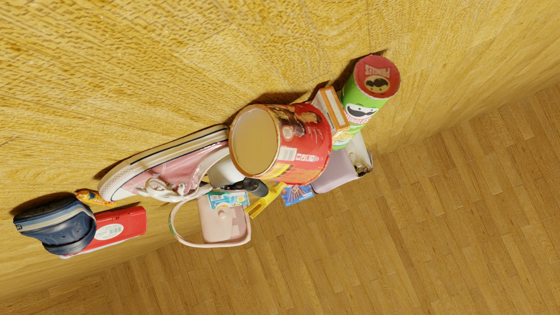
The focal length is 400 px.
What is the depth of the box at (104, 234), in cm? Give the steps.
Edges: (59, 255), (146, 228)
True size across the view ≈ 21.9 cm
Apparent size = √((146 − 59)² + (255 − 228)²) = 91 px
Distance from the camera = focal length × true size ÷ apparent size = 400 × 21.9 ÷ 91 = 96.3 cm
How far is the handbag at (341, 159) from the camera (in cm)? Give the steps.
Edges: (313, 190), (367, 150)
True size across the view ≈ 18.0 cm
Apparent size = √((367 − 313)² + (190 − 150)²) = 67 px
Distance from the camera = focal length × true size ÷ apparent size = 400 × 18.0 ÷ 67 = 107.5 cm
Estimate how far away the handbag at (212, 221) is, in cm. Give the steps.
Edges: (168, 222), (250, 219)
True size across the view ≈ 24.0 cm
Apparent size = √((250 − 168)² + (222 − 219)²) = 82 px
Distance from the camera = focal length × true size ÷ apparent size = 400 × 24.0 ÷ 82 = 117.1 cm
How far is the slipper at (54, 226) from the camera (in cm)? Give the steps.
Edges: (14, 223), (96, 223)
True size across the view ≈ 15.1 cm
Apparent size = 96 − 14 = 82 px
Distance from the camera = focal length × true size ÷ apparent size = 400 × 15.1 ÷ 82 = 73.7 cm
